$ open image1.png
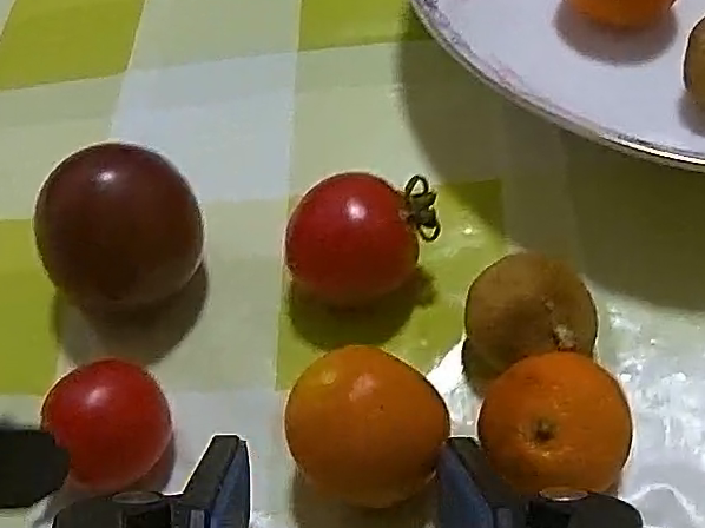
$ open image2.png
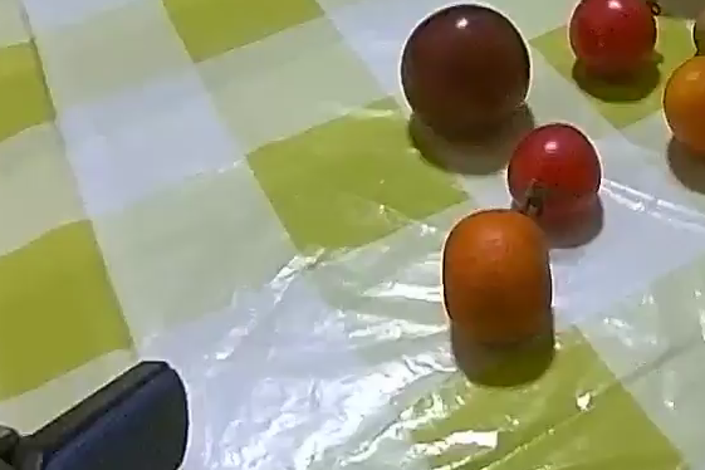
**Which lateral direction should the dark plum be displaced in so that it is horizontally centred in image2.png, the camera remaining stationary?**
left

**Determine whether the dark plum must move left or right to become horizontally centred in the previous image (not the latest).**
right

